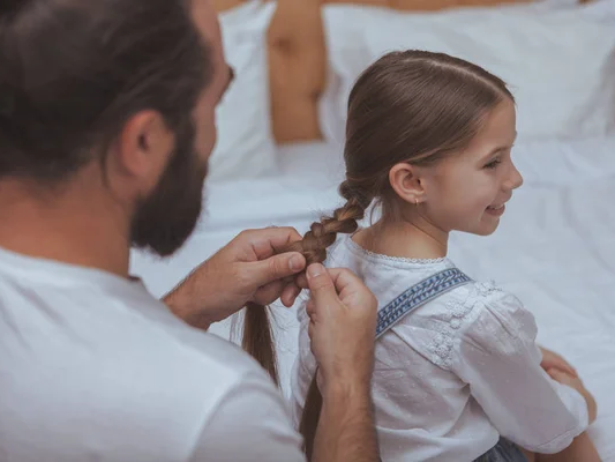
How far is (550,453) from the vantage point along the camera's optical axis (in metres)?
1.16

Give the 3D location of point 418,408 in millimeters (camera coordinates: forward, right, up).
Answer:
(1041, 142, -227)

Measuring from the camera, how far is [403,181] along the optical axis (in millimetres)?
1022

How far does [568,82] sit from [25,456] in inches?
75.2

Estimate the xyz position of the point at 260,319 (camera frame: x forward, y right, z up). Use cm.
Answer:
(116, -7, -13)

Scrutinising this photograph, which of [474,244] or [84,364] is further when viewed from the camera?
[474,244]

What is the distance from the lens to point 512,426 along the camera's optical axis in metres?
1.07

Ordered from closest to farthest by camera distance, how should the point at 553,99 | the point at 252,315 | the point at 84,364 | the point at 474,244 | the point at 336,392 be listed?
1. the point at 84,364
2. the point at 336,392
3. the point at 252,315
4. the point at 474,244
5. the point at 553,99

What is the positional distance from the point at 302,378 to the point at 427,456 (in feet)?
0.73

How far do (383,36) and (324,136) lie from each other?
37 centimetres

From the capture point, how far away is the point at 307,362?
3.76 ft

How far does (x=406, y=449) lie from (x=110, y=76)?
61 centimetres

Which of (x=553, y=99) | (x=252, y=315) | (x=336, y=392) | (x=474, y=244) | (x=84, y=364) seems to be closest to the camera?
(x=84, y=364)

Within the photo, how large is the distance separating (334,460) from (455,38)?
1.64 m

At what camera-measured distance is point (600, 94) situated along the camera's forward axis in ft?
7.54

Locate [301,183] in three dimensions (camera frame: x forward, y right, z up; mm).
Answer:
(2051, -15, 121)

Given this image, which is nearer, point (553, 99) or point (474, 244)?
point (474, 244)

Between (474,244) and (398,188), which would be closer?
(398,188)

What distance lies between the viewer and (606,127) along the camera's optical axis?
7.59ft

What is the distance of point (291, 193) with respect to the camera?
196 centimetres

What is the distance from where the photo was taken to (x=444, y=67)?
1021mm

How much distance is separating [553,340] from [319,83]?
1.25m

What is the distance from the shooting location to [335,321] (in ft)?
3.06
